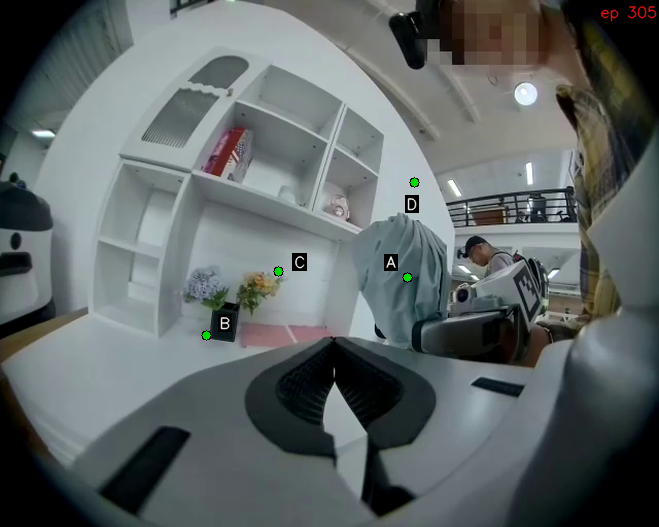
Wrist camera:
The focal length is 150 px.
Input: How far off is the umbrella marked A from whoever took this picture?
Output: 11.3 cm.
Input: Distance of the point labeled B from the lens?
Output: 43.1 cm.
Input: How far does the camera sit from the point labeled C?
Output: 71.1 cm.
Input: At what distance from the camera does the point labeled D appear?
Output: 127.3 cm.
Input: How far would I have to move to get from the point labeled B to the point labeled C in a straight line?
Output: 40.0 cm.
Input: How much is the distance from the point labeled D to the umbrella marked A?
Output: 157.2 cm.
